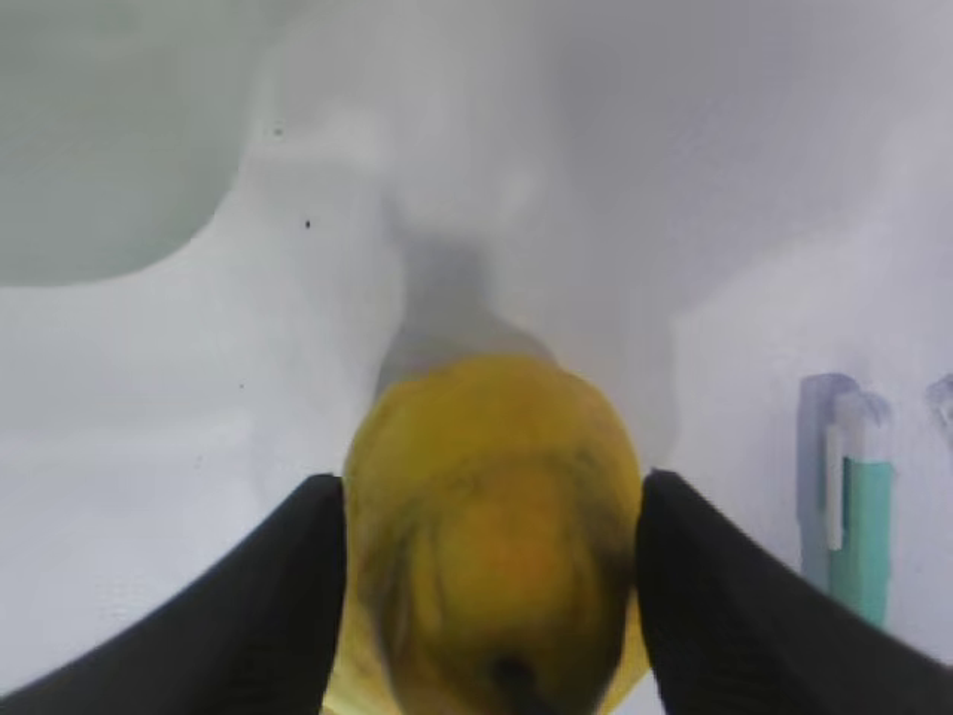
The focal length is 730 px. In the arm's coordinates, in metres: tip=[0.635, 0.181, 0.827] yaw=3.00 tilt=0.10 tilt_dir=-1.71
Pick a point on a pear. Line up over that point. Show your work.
Pear: at (492, 538)
Where the gripper would land: (490, 526)
Gap right in the image: about 0.000 m
Gap up in the image: about 0.008 m
Image right, in the arm's axes = (cos(yaw), sin(yaw)) = (cos(3.00), sin(3.00)) = (-0.990, 0.141)
Image up, in the arm's axes = (-sin(yaw), cos(yaw)) = (-0.141, -0.990)
Move = gap right * image right + gap up * image up = 0.000 * (-0.990, 0.141) + 0.008 * (-0.141, -0.990) = (-0.001, -0.008) m
Target = tip + move = (0.635, 0.181) + (-0.001, -0.008) = (0.634, 0.173) m
Length of the move = sqrt((-0.001)^2 + (-0.008)^2) = 0.008 m
Already lined up (within 0.02 m)? 0.008 < 0.02, so yes
